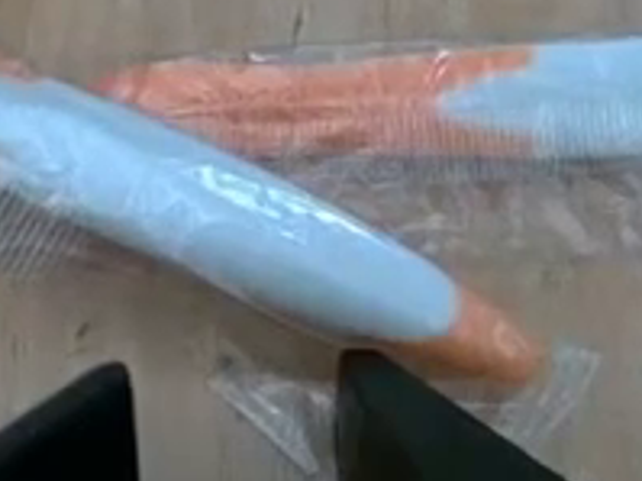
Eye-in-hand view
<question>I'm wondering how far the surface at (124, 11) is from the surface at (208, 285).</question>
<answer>3.8 cm.</answer>
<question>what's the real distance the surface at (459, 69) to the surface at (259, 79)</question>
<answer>2.5 cm.</answer>
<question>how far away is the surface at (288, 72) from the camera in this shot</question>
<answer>12.5 cm.</answer>
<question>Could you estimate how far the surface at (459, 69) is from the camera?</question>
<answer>12.9 cm.</answer>
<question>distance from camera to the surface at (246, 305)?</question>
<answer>11.2 cm.</answer>
